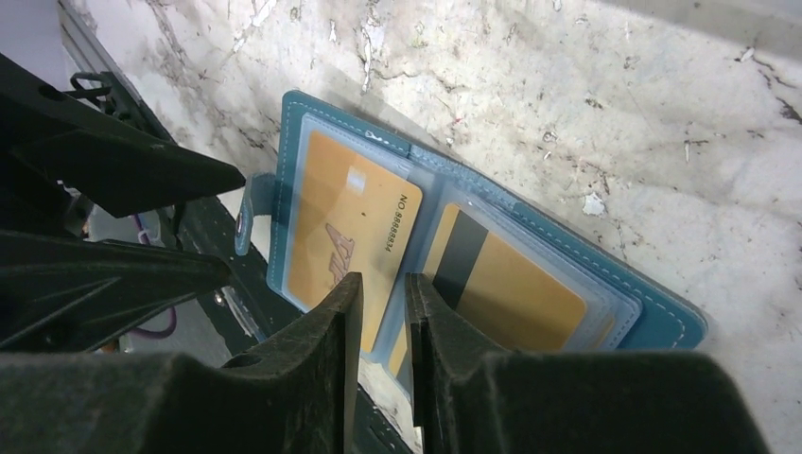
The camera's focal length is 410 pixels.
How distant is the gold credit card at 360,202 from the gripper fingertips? approximately 31 millimeters
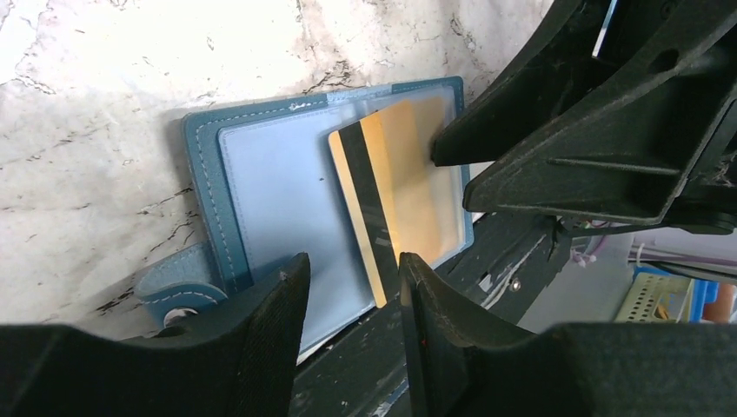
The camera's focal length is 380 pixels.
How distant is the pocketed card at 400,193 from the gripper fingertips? approximately 45 millimeters
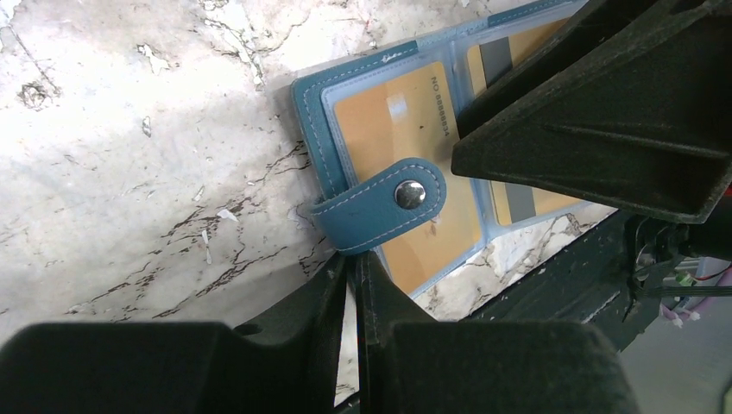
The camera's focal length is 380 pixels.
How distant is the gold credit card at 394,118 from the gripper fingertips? approximately 57 millimeters
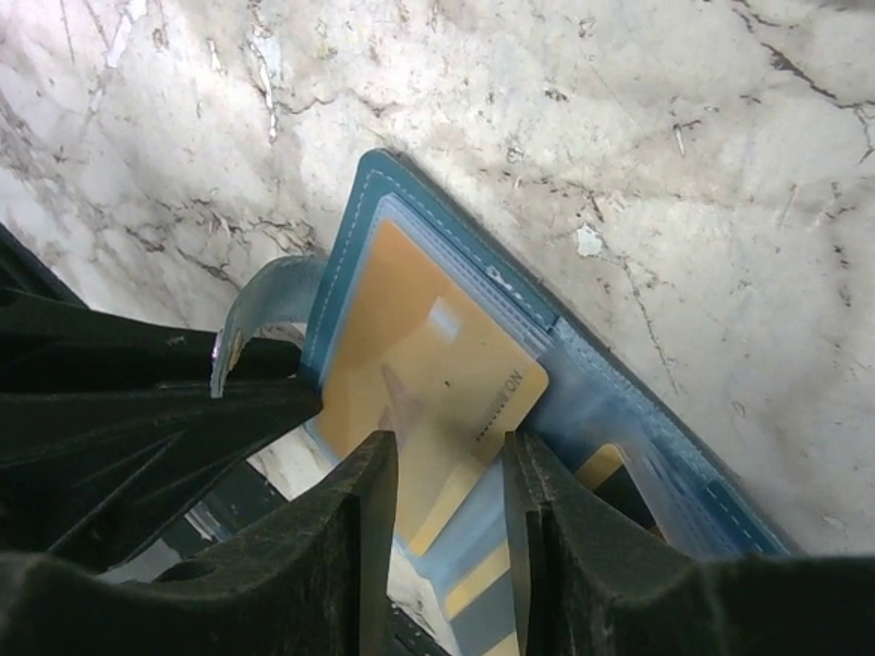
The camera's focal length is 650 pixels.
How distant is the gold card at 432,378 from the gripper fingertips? approximately 19 millimeters
